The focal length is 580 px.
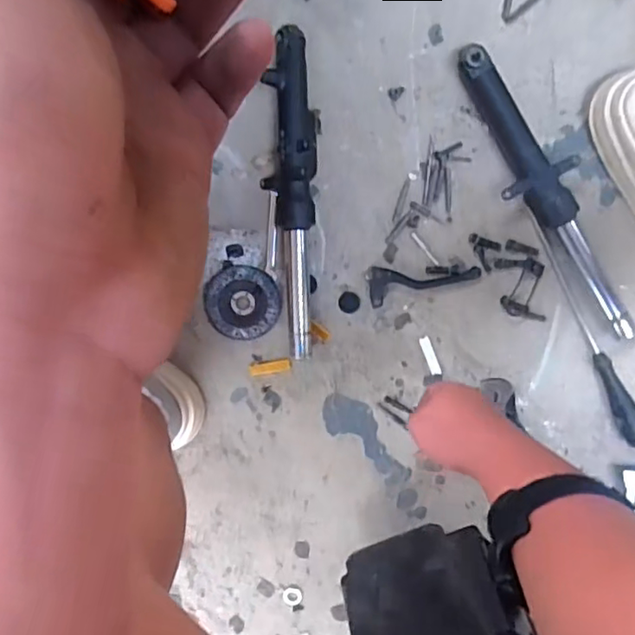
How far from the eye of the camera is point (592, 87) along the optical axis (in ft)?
2.137

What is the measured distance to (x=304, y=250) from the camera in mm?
659

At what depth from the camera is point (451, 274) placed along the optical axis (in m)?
0.673

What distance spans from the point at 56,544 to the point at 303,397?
0.582 metres

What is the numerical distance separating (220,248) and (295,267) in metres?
0.096

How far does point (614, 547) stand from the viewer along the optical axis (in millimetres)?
288

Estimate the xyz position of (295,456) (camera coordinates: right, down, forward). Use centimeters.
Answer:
(-2.7, 16.8, 70.4)

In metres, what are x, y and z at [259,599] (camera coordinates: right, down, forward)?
(-0.072, 0.347, 0.717)

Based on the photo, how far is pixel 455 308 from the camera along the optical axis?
68.2 cm

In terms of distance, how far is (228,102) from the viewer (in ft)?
0.589

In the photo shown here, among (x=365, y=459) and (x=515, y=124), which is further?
(x=365, y=459)

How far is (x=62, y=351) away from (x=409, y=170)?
23.82 inches

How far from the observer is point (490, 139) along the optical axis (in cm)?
66.1

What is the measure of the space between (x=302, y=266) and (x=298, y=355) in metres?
0.101

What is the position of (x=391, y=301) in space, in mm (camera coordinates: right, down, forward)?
(87, -19, 684)

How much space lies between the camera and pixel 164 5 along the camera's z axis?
0.160 meters

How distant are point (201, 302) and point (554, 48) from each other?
495 millimetres

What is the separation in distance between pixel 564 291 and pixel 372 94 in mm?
315

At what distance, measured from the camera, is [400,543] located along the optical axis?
0.642 meters
